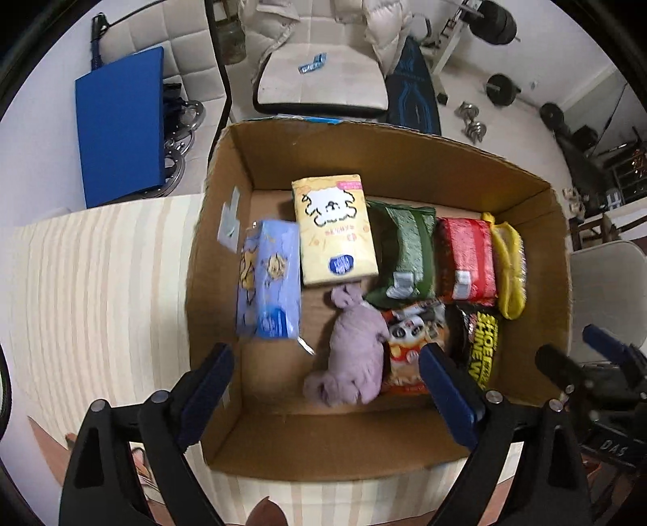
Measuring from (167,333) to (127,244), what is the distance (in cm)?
14.0

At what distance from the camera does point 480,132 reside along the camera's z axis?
3.635 ft

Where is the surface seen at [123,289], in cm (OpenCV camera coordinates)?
(-27.9, 2.5, 26.3)

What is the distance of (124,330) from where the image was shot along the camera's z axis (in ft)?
0.847

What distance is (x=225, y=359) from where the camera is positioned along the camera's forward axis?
0.329ft

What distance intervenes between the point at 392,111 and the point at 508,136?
1040 millimetres

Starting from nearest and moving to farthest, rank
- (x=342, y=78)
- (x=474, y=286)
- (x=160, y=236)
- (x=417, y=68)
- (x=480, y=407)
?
(x=480, y=407) → (x=474, y=286) → (x=160, y=236) → (x=342, y=78) → (x=417, y=68)

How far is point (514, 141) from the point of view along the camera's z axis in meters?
1.233

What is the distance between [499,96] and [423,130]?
1.034 meters

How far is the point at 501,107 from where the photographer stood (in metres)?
1.272

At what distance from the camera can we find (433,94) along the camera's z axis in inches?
40.82

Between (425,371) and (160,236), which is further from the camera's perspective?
(160,236)

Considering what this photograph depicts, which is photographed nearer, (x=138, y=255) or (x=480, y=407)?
(x=480, y=407)

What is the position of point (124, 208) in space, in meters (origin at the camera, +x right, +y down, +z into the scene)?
(-0.299, -0.093, 0.277)

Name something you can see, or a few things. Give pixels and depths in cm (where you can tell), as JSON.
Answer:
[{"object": "cardboard box", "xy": [388, 170]}, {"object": "yellow sponge", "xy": [509, 271], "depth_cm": 21.3}, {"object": "black-and-yellow packet", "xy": [481, 343]}, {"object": "yellow tissue pack", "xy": [333, 230]}, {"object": "green pack", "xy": [404, 255]}, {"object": "striped table", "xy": [102, 283]}]

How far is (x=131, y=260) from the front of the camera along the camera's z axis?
0.879 feet

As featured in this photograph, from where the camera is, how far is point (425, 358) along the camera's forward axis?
0.347 ft

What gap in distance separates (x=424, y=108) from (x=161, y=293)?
1388 millimetres
